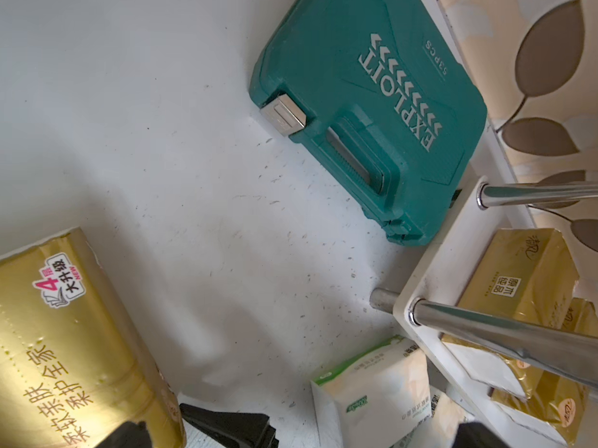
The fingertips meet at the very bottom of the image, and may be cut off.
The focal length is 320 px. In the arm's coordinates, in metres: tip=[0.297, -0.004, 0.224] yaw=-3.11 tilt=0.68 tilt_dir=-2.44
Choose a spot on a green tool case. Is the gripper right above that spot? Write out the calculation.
Green tool case: at (360, 84)
Going straight down, the gripper lands at: (168, 305)
Error right in the image ≈ 0.156 m
Error up in the image ≈ 0.181 m
Image right, in the arm's axes = (cos(yaw), sin(yaw)) = (cos(-3.11), sin(-3.11)) = (-1.000, -0.032)
Image up, in the arm's axes = (-sin(yaw), cos(yaw)) = (0.032, -1.000)
Move = error right * image right + error up * image up = 0.156 * (-1.000, -0.032) + 0.181 * (0.032, -1.000) = (-0.150, -0.186) m
New position = tip + move = (0.297, -0.004) + (-0.150, -0.186) = (0.147, -0.190) m
Distance to move = sqrt((-0.150)^2 + (-0.186)^2) = 0.239 m
Lined up (within 0.02 m)? 0.239 >= 0.02, so no
